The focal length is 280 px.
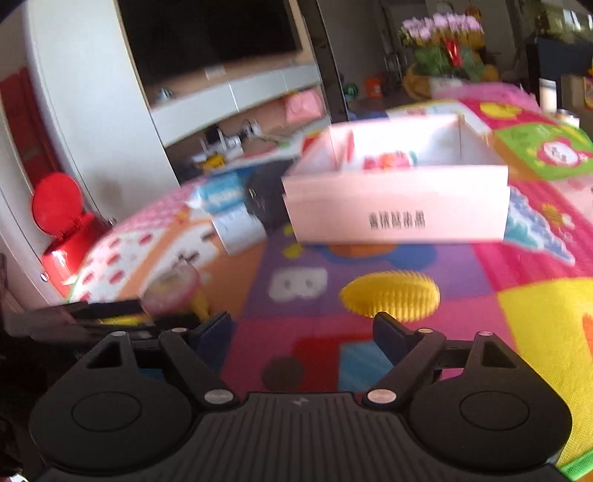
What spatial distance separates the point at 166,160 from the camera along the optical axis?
1184 millimetres

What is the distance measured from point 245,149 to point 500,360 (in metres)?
1.929

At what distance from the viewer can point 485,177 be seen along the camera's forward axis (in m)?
0.175

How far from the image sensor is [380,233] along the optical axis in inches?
9.38

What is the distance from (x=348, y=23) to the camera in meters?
3.018

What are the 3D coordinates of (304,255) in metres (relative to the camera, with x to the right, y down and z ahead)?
(0.004, 0.005, 0.260)

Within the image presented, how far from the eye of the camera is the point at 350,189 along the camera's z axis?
0.728 feet

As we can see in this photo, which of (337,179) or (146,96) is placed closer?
(337,179)

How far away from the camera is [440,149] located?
13.39 inches

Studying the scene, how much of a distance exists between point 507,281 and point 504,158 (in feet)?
0.988

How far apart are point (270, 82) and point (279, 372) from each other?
6.504ft

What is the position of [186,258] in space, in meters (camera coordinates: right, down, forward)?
(-0.140, 0.010, 0.319)

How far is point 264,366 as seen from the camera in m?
0.174

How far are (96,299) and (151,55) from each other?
1412 millimetres

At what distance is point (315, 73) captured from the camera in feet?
6.877

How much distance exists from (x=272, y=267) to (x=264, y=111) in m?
2.187

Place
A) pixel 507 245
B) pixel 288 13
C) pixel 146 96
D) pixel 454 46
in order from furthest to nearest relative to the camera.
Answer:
pixel 288 13, pixel 146 96, pixel 454 46, pixel 507 245

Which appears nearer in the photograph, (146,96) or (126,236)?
(126,236)

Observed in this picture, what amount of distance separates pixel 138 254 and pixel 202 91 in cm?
129.6

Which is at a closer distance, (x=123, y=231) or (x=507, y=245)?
(x=507, y=245)

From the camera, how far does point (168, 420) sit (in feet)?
0.148

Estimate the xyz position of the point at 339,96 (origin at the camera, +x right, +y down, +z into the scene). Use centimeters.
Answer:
(39.8, -156.5, 249.6)

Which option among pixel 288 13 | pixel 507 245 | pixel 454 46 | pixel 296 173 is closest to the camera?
pixel 507 245
